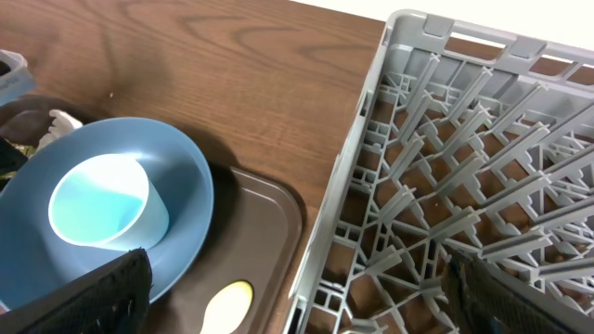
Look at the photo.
> Does the blue plate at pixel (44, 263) lie left or right of the jaws?
left
> What's the approach distance from the fingertips to the blue plate (mm)?
148 mm
